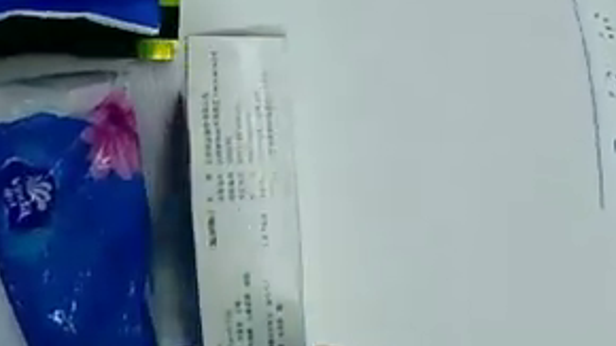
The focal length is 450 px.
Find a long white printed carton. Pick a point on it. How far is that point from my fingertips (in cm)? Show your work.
Where the fingertips would meet: pixel (290, 337), depth ≈ 12.8 cm
Long white printed carton: pixel (247, 228), depth ≈ 11.1 cm
Forward = object depth - fingertip depth = 11.1 - 12.8 = -1.7 cm
Right of the fingertips ≈ -1.3 cm
Down from the fingertips ≈ -3.7 cm
Distance = √(forward² + right² + down²) = √((-1.7)² + (-1.3)² + (-3.7)²) = 4.3 cm
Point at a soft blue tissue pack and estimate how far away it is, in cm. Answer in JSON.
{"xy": [7, 270], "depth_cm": 9.8}
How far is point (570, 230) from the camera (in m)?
0.209
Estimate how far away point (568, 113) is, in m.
0.215
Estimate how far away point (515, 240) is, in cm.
19.9
